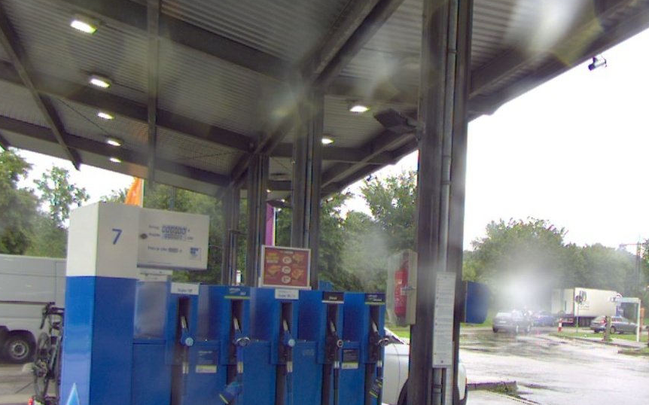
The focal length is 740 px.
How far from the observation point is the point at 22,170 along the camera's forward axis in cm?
4356

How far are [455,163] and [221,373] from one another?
2.91m

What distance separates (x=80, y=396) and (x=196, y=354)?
0.81m

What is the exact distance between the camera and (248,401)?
16.6 ft

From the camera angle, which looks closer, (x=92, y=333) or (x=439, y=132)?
(x=92, y=333)

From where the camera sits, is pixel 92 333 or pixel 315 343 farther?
pixel 315 343

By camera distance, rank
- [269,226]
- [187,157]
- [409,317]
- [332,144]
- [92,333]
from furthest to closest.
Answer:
[269,226], [187,157], [332,144], [409,317], [92,333]

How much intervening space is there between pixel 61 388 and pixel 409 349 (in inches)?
116

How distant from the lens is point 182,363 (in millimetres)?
4832

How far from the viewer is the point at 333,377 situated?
548 centimetres

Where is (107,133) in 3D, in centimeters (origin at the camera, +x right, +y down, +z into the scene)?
(-590, -178, 2039)

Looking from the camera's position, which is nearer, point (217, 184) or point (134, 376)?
point (134, 376)

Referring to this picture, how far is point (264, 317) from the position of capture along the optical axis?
5.19 m

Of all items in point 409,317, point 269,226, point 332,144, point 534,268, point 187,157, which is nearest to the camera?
point 409,317

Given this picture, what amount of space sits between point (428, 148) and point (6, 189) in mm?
39483

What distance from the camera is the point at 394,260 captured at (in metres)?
6.40

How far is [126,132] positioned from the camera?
66.8 feet

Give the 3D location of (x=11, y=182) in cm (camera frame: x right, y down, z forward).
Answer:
(-1812, -109, 4307)

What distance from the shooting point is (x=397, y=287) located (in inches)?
248

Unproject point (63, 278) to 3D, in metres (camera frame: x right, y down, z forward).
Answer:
(-1.73, 0.48, 4.86)

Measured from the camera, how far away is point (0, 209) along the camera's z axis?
41195 millimetres

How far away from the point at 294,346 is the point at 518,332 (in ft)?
177

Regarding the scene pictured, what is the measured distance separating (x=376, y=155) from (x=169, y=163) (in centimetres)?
667
